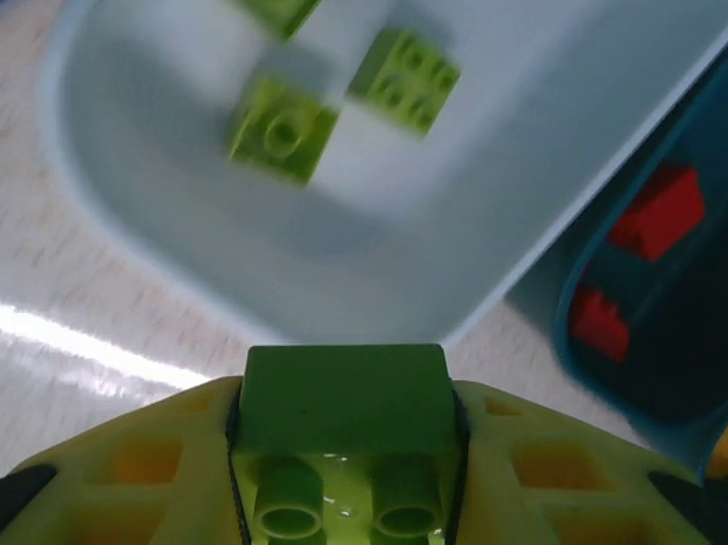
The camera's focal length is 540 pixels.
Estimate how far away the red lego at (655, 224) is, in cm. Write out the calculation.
Real size ≈ 4.9 cm
Edge pixels: (634, 254), (695, 172)
Size in pixels = √((695 − 634)² + (254 − 172)²) = 102 px
Distance from the camera = focal length × real size ÷ size in pixels = 540 × 4.9 ÷ 102 = 25.9 cm
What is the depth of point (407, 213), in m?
0.24
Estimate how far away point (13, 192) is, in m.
0.19
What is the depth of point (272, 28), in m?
0.19
